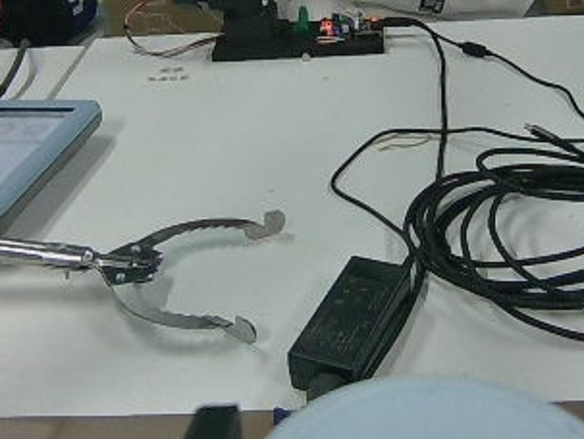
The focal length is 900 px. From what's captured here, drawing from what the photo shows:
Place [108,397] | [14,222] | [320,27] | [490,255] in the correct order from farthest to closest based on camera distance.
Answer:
[320,27], [14,222], [490,255], [108,397]

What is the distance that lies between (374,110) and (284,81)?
4.83 inches

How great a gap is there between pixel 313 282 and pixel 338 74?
0.357 m

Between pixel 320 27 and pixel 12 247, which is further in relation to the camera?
pixel 320 27

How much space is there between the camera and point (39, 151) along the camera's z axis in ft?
2.623

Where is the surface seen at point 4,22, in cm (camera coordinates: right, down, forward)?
(-38.2, -26.4, 120.2)

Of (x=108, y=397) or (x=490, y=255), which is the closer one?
(x=108, y=397)

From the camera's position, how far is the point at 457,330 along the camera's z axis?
0.607m

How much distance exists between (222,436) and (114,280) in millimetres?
530

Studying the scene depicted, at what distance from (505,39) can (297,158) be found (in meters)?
0.334

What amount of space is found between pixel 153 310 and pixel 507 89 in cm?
45.2

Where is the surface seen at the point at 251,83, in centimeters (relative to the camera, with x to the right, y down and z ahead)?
(-4.3, -14.5, 95.5)

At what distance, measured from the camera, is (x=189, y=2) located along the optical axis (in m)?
1.005

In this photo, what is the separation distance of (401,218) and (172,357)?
0.719 feet

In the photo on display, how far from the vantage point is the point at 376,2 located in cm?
117.7

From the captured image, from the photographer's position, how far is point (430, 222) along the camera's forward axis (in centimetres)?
69.0

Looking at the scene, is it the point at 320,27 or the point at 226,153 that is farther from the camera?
the point at 320,27

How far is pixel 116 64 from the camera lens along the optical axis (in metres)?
1.031

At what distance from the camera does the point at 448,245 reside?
67.0 centimetres

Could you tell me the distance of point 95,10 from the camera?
4.584 ft

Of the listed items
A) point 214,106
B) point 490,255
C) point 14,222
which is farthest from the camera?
point 214,106

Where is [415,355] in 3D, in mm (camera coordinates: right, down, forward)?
(81, 88, 592)

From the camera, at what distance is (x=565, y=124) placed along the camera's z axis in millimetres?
822
